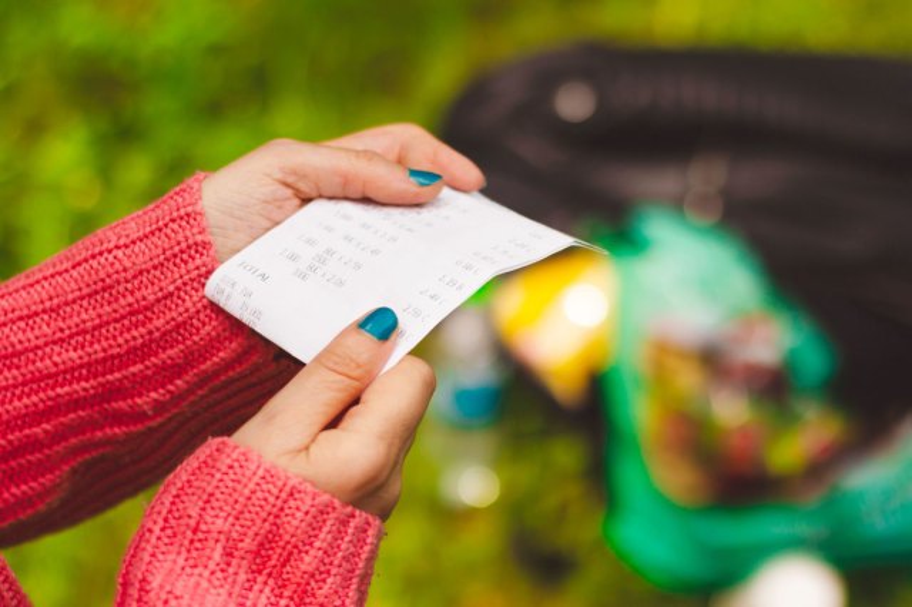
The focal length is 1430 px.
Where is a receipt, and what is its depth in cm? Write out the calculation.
Pixel: (374, 265)
Edges: (208, 297), (596, 248)
Span in the image = sqrt((596 - 208)^2 + (297 - 248)^2) = 391 px
True span ≈ 15.0 cm
Depth = focal length * true span / span in the image = 1430 * 15.0 / 391 = 54.9 cm
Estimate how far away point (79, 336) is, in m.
0.579
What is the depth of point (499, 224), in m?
0.571
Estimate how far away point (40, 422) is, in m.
0.591
